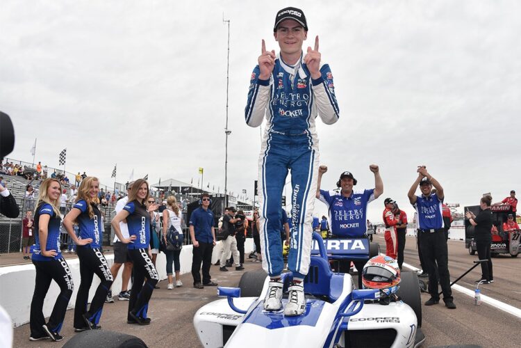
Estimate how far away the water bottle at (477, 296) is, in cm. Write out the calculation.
Edge pixels: (477, 288), (478, 305)
Physical size ≈ 25.8 cm
Size in pixels = sqrt((478 - 477)^2 + (305 - 288)^2) = 17 px
Focal length ≈ 440 px
Depth = focal length * physical size / size in pixels = 440 * 25.8 / 17 = 667.8 cm
